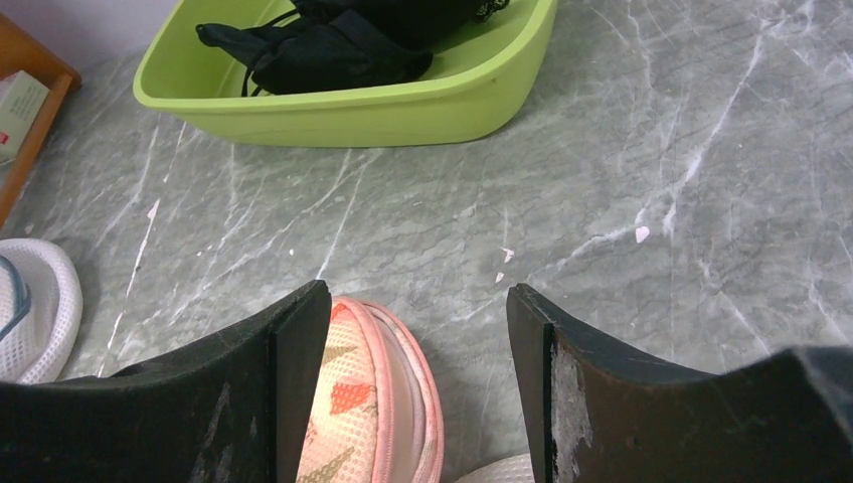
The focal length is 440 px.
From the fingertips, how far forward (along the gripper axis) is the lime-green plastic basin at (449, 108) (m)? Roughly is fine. About 0.15 metres.
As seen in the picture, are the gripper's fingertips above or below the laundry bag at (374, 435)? Above.
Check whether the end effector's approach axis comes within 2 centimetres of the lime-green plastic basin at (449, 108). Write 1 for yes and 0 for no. 0
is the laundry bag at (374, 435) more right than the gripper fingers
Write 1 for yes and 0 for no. 0
